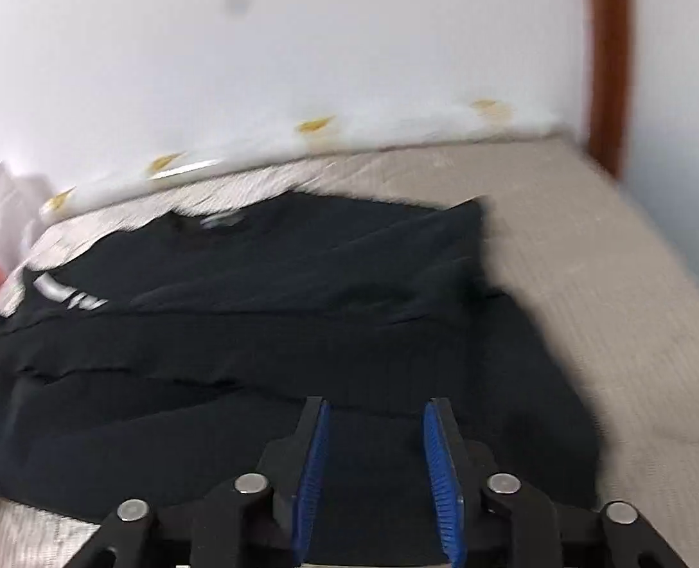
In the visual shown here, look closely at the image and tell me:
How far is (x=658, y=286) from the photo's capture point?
25.0 centimetres

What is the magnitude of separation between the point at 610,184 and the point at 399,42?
0.34 meters

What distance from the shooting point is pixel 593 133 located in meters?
0.54

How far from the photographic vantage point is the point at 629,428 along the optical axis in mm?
173

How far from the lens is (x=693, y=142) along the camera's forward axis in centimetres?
33.6

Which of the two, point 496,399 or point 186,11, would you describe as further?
point 186,11

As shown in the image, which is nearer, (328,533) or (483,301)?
(328,533)

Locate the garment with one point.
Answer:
[266, 333]

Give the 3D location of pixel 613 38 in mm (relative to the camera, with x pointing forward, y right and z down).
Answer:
(409, 384, -381)

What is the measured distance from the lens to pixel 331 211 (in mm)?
380

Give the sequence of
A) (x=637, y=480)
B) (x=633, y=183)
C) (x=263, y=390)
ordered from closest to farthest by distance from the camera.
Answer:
(x=637, y=480), (x=263, y=390), (x=633, y=183)

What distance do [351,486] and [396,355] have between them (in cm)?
8.4

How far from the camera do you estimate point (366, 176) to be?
1.618ft

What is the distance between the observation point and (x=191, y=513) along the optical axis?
0.228 ft

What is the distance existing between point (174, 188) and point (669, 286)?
0.66 meters

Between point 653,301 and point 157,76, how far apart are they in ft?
2.20

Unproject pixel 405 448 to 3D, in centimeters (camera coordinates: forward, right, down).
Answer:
(18.0, 2.7, 8.0)

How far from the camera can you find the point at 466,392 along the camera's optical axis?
20.3cm
